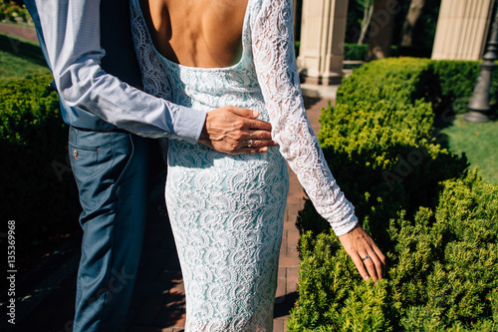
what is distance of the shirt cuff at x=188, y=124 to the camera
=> 119.3 centimetres
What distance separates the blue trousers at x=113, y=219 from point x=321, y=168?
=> 62.1 centimetres
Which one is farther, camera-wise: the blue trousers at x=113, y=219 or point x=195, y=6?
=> the blue trousers at x=113, y=219
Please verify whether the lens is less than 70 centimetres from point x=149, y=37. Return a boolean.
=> false
